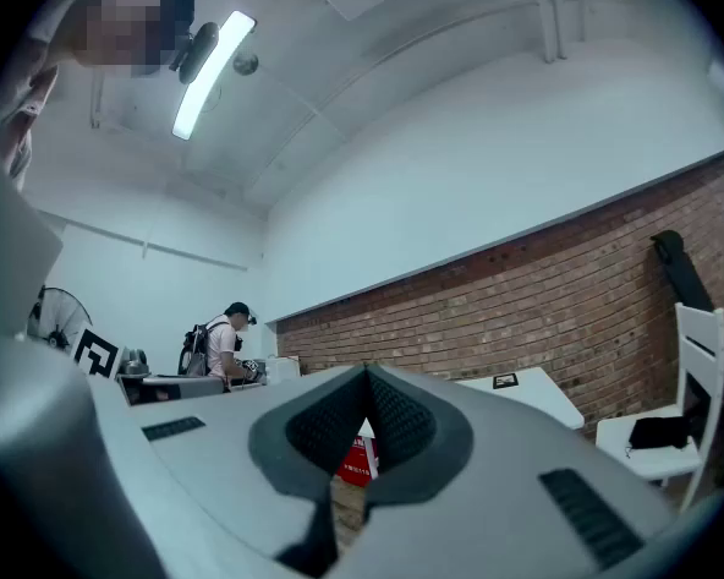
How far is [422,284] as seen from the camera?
3.734ft

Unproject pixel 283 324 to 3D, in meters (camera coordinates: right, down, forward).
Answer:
(-0.933, 0.425, 2.090)

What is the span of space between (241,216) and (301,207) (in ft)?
3.665

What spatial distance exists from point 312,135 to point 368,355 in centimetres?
222.9

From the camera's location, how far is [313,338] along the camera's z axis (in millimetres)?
1715

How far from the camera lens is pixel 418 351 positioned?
1089 mm

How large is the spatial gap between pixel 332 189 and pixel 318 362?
1.671m

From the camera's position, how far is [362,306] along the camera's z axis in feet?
4.625

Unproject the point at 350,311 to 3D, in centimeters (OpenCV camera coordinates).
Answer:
(-9.4, 17.8, 148.0)

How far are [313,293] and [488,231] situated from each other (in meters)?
1.362

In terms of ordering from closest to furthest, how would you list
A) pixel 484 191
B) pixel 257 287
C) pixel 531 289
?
1. pixel 531 289
2. pixel 484 191
3. pixel 257 287

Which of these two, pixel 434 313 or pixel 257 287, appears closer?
pixel 434 313

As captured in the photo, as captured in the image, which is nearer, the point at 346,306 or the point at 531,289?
the point at 531,289

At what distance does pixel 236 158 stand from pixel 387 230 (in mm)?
2111

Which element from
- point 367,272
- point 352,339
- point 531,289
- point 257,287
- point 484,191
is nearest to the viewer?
point 531,289

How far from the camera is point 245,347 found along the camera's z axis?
1877mm

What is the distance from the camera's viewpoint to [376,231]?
125.4 centimetres

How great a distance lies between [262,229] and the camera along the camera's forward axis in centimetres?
251.8

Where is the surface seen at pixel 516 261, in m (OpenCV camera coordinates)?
(0.837, -0.143, 0.805)

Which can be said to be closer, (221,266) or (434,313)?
(434,313)

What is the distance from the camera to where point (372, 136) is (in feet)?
4.767

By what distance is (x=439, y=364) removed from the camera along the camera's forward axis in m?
0.998

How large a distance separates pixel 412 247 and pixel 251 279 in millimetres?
2087
